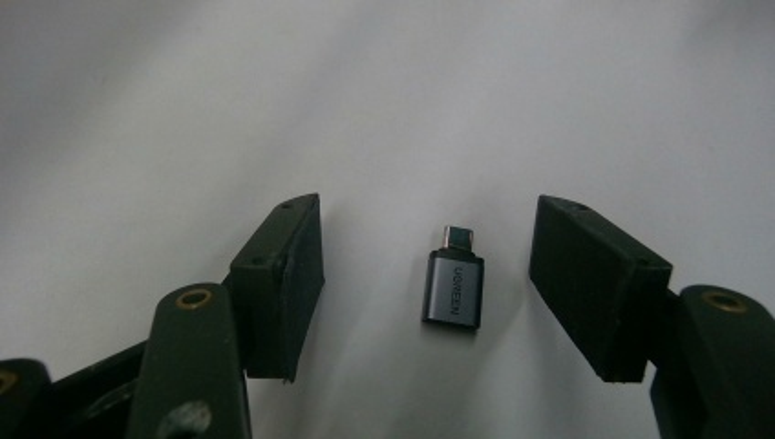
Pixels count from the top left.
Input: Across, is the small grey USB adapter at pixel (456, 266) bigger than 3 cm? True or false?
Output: False.
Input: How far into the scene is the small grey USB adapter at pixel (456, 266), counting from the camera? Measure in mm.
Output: 104 mm.
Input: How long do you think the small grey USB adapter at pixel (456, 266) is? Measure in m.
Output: 0.026 m.
